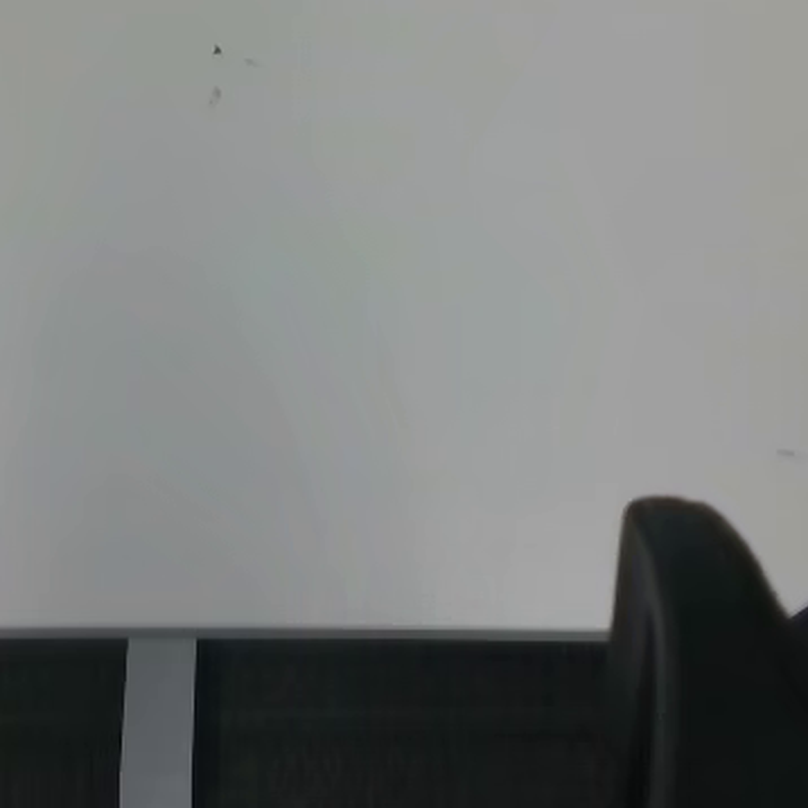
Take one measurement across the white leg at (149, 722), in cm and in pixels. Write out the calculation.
True size ≈ 6.2 cm
Edges: (122, 722), (192, 724)
Size in the image = sqrt((192 - 122)^2 + (724 - 722)^2) = 70 px
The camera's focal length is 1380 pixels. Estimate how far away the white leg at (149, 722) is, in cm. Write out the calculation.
Depth = focal length * true size / size in the image = 1380 * 6.2 / 70 = 122.2 cm
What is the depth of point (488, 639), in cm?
46.9
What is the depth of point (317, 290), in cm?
51.4
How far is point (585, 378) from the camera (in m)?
0.497
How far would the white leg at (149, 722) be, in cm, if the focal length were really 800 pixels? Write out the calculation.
Depth = focal length * true size / size in the image = 800 * 6.2 / 70 = 70.9 cm
